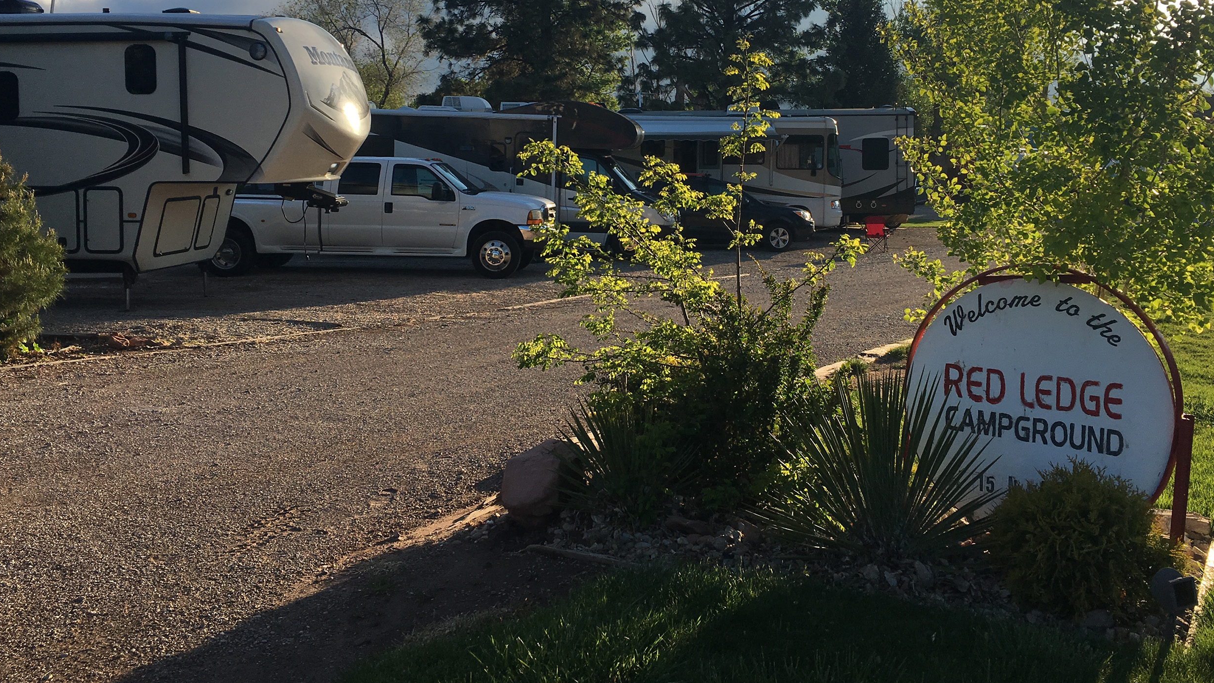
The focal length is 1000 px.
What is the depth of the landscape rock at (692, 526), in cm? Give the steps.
Edges: (665, 521), (714, 531)
Physical span ≈ 22.8 cm
Span in the image = √((714 − 665)² + (531 − 521)²) = 50 px
Distance from the camera = focal length × physical span ÷ span in the image = 1000 × 22.8 ÷ 50 = 456.0 cm
